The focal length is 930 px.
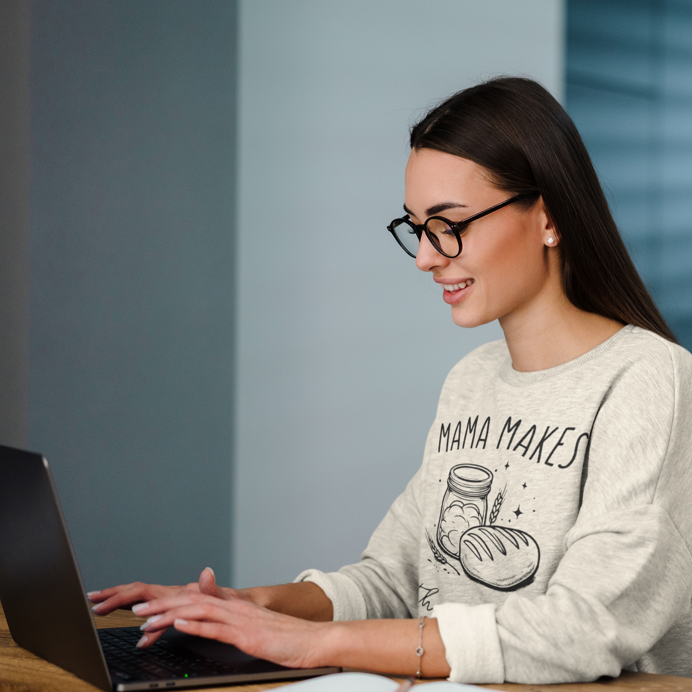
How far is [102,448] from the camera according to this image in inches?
81.3

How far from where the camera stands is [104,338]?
2.08 metres

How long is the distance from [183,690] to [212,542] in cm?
143

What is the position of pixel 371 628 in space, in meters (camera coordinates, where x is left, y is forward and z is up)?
(-0.03, 1.00, -0.31)

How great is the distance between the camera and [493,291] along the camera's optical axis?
51.0 inches

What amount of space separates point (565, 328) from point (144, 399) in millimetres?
1172

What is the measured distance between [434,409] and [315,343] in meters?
0.43

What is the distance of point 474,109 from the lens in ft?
4.24

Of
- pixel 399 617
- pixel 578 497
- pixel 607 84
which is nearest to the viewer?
pixel 578 497

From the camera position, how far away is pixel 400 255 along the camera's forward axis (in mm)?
2756

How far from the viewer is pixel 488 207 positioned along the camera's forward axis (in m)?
1.26

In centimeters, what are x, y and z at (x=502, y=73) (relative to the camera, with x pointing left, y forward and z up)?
(-48, 289, 84)

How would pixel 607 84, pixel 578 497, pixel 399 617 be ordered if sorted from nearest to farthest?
1. pixel 578 497
2. pixel 399 617
3. pixel 607 84

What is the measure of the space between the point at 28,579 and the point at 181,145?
4.82ft

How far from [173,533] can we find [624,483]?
143 centimetres

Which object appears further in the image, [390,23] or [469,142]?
[390,23]

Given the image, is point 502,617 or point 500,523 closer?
point 502,617

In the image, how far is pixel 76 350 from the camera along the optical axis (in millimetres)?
2001

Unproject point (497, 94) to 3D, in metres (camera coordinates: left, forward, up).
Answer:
(-0.21, 1.29, 0.35)

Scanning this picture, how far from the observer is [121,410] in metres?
2.11

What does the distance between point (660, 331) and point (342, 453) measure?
1.50 m

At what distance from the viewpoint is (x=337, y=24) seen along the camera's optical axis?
8.83 ft
